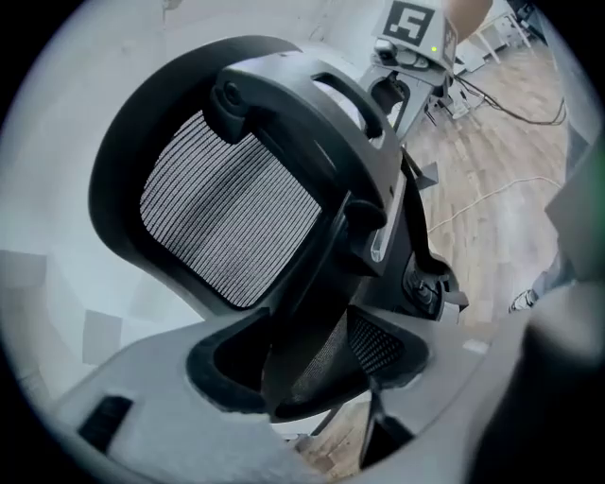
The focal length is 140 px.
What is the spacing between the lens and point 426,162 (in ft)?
4.526

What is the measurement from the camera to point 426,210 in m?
1.128
